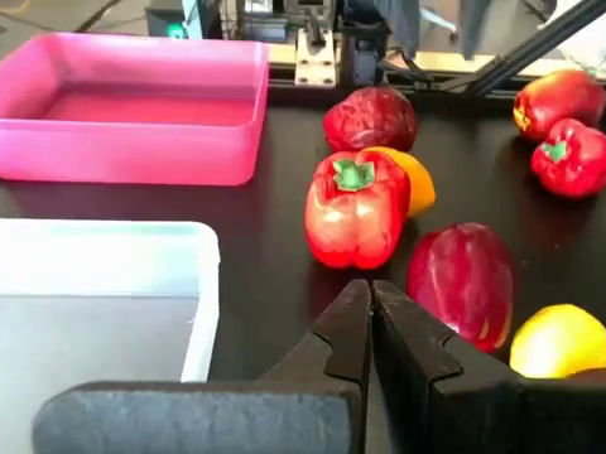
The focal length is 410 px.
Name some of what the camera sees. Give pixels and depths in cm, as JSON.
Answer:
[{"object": "red pepper", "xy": [356, 209], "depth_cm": 27.1}]

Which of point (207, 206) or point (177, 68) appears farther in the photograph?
point (177, 68)

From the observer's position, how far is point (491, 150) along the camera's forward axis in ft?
1.41

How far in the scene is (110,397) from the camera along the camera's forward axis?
0.04 m

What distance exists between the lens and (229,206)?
0.37 meters

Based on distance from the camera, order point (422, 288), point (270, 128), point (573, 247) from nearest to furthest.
1. point (422, 288)
2. point (573, 247)
3. point (270, 128)

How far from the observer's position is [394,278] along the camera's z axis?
1.012 feet

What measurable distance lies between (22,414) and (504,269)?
28.6cm

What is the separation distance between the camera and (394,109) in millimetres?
362

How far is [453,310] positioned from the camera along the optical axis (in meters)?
0.22

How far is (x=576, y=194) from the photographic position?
0.36 meters

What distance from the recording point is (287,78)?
1.732 ft

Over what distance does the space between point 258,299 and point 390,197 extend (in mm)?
118

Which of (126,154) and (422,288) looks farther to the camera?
(126,154)

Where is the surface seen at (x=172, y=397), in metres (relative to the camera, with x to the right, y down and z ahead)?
(-0.011, 0.014, 0.035)

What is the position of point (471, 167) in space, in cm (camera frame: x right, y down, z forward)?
(17.4, -6.2, 40.9)

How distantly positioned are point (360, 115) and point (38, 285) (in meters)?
0.28

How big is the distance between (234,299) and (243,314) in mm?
15
